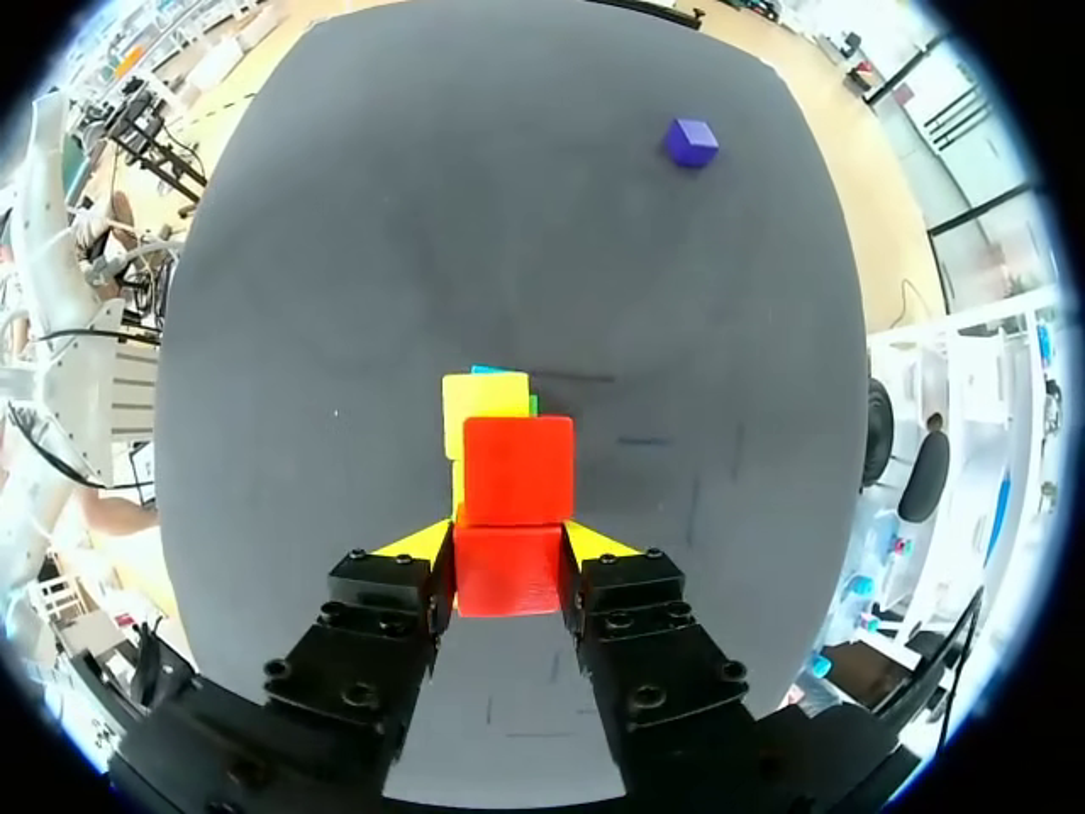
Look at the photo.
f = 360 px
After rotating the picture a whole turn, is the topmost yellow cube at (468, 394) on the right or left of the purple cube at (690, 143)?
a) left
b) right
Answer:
a)
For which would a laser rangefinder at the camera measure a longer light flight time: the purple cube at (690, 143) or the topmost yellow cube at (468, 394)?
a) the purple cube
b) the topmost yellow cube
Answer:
a)
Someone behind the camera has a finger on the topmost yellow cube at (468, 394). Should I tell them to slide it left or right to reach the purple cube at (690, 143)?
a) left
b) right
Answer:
b)
